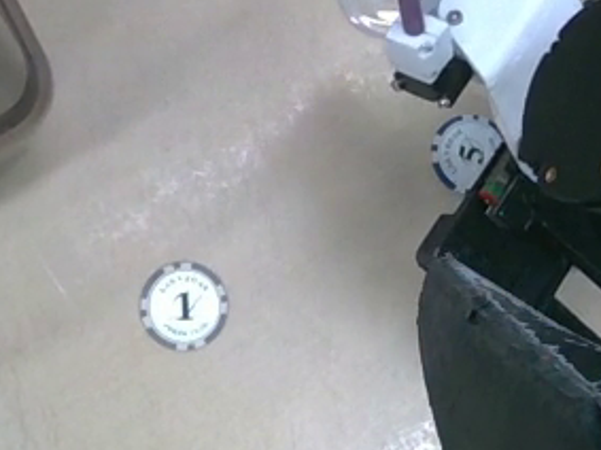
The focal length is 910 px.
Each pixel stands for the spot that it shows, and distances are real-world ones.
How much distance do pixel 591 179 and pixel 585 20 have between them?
46 millimetres

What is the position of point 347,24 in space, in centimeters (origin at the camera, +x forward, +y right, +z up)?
(45.3, 2.3, 10.0)

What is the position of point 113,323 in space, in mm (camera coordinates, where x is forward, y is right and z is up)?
(422, -87, -45)

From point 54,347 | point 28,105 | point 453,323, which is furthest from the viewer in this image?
point 54,347

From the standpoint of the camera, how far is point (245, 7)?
0.443 m

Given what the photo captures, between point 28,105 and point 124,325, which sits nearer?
point 28,105

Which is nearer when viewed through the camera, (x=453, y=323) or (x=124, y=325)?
(x=453, y=323)

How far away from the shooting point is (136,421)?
421 millimetres

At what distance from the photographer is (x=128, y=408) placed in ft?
1.381

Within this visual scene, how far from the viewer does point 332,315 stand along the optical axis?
1.449ft

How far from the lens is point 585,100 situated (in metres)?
0.242

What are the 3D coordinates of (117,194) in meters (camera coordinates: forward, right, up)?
(0.425, -0.086, 0.015)

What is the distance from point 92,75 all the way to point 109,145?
3.5 cm

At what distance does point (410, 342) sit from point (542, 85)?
0.211 meters

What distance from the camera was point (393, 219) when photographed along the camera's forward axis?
1.478 ft

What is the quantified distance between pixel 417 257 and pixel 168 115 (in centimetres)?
13.4

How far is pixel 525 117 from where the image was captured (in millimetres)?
265

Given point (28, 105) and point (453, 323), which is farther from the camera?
point (28, 105)

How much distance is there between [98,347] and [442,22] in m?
0.215

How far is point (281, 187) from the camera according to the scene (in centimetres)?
44.1

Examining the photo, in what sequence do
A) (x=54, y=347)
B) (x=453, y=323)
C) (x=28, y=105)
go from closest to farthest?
(x=453, y=323)
(x=28, y=105)
(x=54, y=347)

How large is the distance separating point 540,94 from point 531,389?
0.559 feet

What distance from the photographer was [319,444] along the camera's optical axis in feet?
1.434
